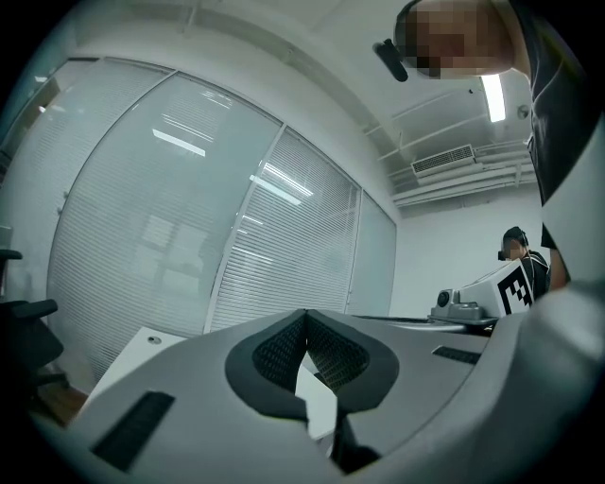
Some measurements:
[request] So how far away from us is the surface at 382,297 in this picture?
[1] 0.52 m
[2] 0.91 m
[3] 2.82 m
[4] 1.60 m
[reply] [4] 1.60 m
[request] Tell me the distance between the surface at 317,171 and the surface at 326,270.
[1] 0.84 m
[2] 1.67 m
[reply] [1] 0.84 m
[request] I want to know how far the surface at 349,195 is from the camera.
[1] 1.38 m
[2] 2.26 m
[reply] [1] 1.38 m
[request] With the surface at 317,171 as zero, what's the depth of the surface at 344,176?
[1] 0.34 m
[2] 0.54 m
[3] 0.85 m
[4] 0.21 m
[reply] [4] 0.21 m
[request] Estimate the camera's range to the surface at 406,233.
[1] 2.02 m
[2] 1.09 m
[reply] [1] 2.02 m
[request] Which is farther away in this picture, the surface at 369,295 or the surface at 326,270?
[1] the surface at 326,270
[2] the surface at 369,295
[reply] [2] the surface at 369,295
